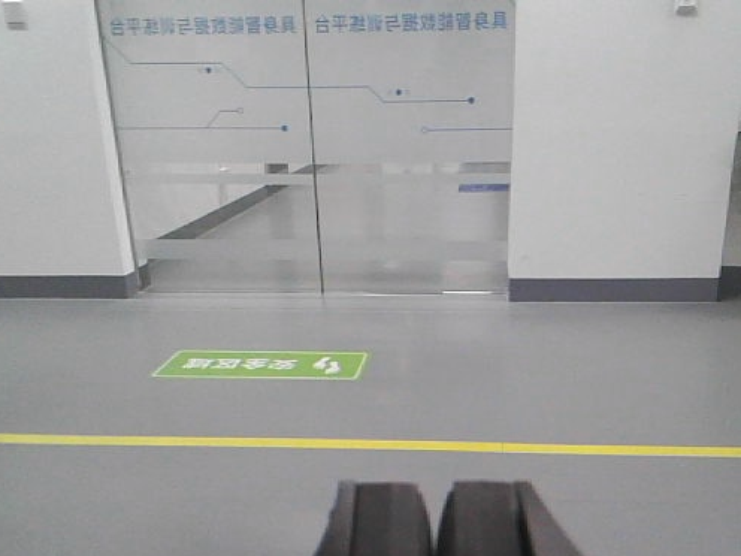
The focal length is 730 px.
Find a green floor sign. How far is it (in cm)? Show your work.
Location: (187, 365)
Opposite edges: (165, 363), (363, 365)
Apparent size = sqrt((363 - 165)^2 + (365 - 363)^2) = 198 px
Real size ≈ 76.3 cm
Distance from the camera = focal length * real size / apparent size = 730 * 76.3 / 198 = 281.3 cm
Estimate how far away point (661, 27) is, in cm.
313.5
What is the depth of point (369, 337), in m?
3.033
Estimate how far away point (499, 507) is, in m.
0.120
